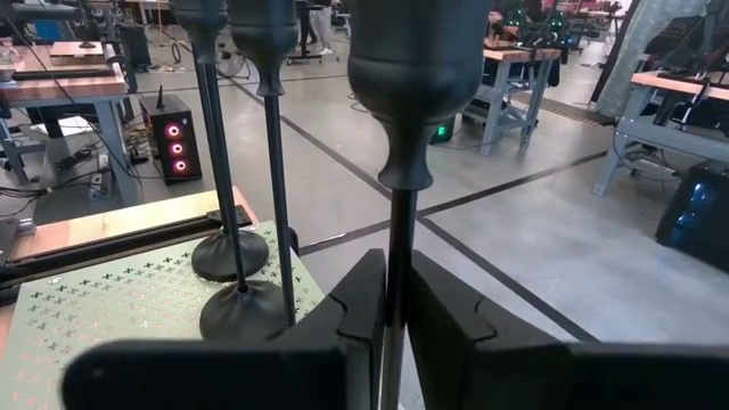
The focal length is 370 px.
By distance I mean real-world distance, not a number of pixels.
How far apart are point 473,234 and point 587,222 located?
775 mm

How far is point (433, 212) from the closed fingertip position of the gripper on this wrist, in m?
2.21

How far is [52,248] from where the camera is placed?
539 millimetres

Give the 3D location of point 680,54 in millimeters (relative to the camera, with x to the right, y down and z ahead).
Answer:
(2249, -1049, 2590)

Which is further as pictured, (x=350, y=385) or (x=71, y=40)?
(x=71, y=40)

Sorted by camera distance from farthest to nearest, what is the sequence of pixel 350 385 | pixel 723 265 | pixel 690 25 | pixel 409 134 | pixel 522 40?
pixel 690 25, pixel 522 40, pixel 723 265, pixel 409 134, pixel 350 385

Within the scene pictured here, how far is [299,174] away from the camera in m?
2.66

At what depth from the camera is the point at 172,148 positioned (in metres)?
2.35

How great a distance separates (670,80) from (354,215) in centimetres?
193.4

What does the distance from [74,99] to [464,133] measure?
3.00m

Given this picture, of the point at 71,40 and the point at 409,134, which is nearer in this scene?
the point at 409,134

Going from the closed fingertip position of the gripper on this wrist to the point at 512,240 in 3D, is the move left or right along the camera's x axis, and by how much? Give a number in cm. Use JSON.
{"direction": "right", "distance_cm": 82.0}

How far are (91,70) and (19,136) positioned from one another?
58.66 inches

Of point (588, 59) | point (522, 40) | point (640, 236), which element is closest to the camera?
point (640, 236)

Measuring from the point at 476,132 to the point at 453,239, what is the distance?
6.167 feet

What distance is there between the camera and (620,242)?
2.09 metres

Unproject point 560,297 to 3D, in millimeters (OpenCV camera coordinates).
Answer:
(906, 436, 1677)

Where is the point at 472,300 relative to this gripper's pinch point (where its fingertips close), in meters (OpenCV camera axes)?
(0.011, 0.001, -0.037)

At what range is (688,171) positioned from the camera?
1.94m

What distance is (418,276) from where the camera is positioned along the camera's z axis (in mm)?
87

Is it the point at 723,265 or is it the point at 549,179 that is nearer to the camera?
the point at 723,265

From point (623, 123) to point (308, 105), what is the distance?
2.93 metres

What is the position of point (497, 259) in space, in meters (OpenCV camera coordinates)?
(0.694, 0.292, 1.903)

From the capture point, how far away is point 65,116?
2465 millimetres

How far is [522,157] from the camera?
3.12 meters

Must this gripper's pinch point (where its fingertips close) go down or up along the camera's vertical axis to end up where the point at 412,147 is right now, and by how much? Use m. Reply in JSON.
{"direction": "up", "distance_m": 0.031}

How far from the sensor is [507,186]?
263.7 centimetres
